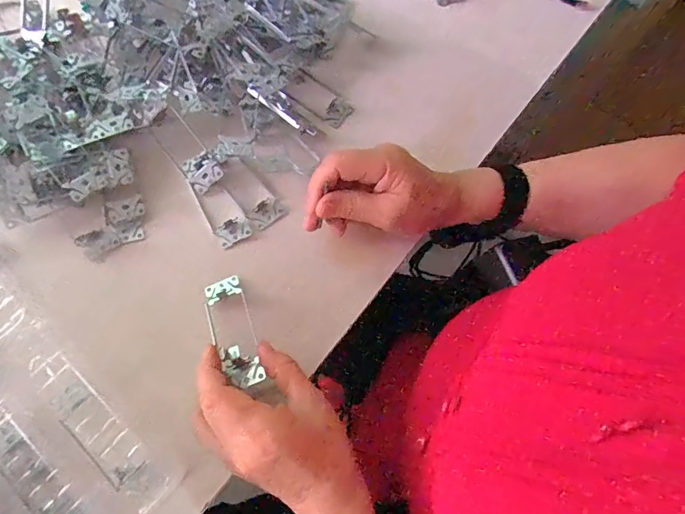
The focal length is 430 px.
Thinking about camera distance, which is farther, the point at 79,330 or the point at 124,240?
the point at 124,240

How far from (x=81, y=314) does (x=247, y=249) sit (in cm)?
15.7

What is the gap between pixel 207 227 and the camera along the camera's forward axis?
401 millimetres

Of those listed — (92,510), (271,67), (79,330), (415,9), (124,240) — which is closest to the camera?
(92,510)

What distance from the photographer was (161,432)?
0.316 meters

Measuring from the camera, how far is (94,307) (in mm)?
349

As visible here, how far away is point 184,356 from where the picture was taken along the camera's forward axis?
0.356 metres

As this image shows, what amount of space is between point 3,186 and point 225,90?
223 mm

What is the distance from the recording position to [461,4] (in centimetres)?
52.7

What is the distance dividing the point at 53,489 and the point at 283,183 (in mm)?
321

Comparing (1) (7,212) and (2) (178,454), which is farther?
(1) (7,212)

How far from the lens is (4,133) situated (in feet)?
1.201

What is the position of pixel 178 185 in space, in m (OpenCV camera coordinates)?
(-0.165, -0.071, 0.407)

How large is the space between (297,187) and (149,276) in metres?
0.168

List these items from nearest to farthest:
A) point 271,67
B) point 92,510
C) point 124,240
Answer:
point 92,510
point 124,240
point 271,67

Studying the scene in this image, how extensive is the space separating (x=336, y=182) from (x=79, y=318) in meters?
0.249

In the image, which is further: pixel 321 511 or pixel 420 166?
pixel 420 166

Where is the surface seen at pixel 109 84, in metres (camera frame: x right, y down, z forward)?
(-0.231, -0.171, 0.400)

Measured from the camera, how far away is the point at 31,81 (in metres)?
0.380

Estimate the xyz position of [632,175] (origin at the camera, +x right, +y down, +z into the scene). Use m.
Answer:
(0.237, -0.067, 0.388)

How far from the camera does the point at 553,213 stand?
40.5 centimetres

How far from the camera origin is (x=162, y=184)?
0.405 metres

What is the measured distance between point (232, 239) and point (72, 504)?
246 mm
